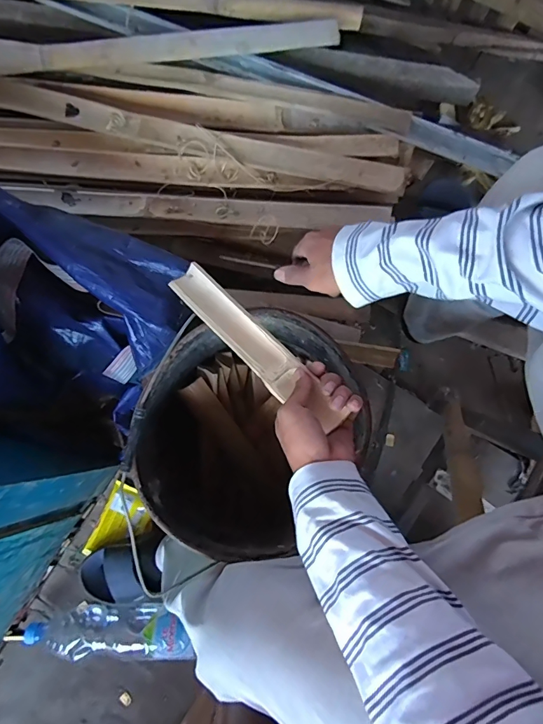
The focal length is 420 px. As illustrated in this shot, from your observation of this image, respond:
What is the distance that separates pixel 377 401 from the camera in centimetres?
87.2

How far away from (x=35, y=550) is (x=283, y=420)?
1.818ft

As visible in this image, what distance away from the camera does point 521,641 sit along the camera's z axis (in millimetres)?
331

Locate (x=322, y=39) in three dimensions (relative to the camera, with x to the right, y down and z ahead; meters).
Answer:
(0.079, -0.505, 0.658)

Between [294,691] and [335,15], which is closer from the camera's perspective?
[294,691]

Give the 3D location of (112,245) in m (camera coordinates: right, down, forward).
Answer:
(-0.214, -0.157, 0.568)

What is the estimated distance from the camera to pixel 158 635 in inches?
29.05

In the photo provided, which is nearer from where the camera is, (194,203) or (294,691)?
(294,691)

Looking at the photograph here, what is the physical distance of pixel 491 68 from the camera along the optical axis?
1057mm

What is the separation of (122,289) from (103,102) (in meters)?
0.40

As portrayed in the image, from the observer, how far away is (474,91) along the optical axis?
79.5 centimetres

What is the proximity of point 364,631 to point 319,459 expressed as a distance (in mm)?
138

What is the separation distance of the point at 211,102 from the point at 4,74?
337 mm

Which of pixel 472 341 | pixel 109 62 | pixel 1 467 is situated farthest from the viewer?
pixel 472 341

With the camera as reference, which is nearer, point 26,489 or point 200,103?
point 26,489

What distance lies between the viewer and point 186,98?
28.26 inches

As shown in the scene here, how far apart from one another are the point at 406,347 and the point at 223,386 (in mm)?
453

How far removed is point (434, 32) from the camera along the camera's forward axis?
95.6cm

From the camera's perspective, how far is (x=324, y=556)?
36.2cm

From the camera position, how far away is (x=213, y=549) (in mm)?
487

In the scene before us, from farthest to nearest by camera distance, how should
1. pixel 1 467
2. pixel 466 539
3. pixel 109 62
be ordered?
pixel 109 62
pixel 1 467
pixel 466 539

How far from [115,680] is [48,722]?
0.13 metres

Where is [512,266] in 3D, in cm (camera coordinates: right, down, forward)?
(19.1, -7.5, 33.3)
